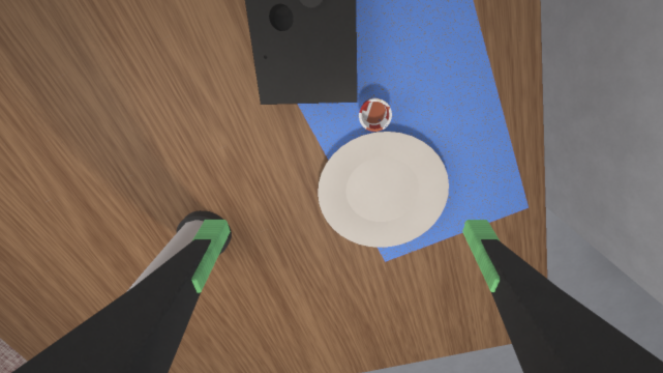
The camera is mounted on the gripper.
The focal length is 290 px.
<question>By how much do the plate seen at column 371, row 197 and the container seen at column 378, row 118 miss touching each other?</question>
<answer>~0.2in</answer>
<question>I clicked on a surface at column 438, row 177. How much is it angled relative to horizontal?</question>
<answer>~14 degrees</answer>
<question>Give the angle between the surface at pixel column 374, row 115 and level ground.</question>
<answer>~0 degrees</answer>
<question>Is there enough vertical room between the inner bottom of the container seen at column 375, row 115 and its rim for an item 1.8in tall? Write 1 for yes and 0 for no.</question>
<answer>0</answer>
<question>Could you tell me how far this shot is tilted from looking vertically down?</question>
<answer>~27 degrees</answer>
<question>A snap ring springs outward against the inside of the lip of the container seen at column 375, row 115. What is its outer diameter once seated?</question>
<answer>~1.6in</answer>
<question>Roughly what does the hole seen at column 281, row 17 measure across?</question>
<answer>~1.2in</answer>
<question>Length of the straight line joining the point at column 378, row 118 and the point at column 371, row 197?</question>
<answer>~5.4in</answer>
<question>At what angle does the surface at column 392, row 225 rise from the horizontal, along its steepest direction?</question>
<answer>~19 degrees</answer>
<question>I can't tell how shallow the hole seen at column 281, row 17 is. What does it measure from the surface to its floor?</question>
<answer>~1.1in</answer>
